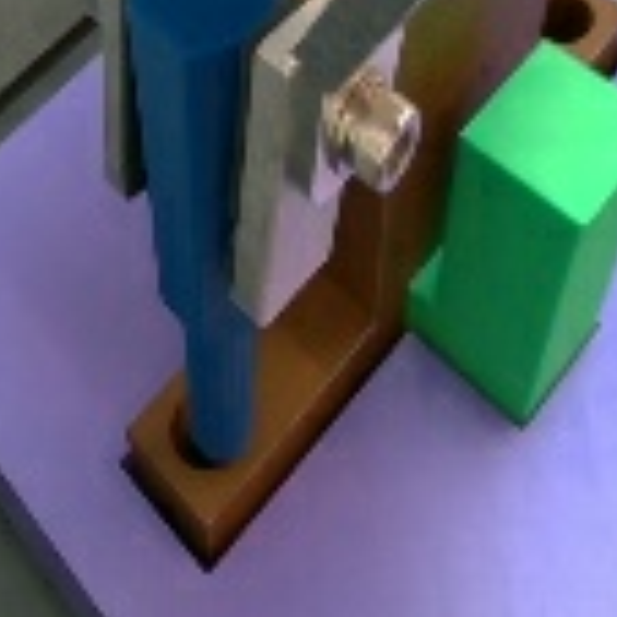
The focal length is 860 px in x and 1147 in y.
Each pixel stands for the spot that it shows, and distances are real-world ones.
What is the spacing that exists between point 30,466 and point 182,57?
0.121 meters

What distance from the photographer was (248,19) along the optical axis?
0.414 feet

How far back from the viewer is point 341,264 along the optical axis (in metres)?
0.222

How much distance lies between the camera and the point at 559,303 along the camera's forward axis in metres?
0.194

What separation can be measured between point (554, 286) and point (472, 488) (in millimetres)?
44

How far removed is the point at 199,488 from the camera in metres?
0.202

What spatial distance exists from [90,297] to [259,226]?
0.401 ft

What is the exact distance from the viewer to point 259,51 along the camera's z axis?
0.399 ft

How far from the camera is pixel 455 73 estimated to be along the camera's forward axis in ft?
0.643

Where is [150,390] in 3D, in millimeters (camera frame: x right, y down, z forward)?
(-43, 16, 226)

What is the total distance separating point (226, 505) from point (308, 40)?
108 millimetres

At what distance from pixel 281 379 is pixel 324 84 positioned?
4.31 inches

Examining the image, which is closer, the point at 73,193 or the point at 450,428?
the point at 450,428

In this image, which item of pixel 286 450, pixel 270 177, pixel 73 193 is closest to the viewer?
pixel 270 177

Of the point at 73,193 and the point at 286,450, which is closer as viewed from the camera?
the point at 286,450

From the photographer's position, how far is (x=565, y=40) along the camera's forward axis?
294mm

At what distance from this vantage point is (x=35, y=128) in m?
0.273

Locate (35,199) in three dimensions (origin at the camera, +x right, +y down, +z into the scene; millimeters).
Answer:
(-85, -26, 258)

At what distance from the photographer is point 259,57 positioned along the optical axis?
0.120m

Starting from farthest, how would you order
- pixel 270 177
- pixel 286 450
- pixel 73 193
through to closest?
pixel 73 193 > pixel 286 450 > pixel 270 177

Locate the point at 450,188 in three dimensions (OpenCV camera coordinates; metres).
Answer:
(0.034, -0.022, 0.222)
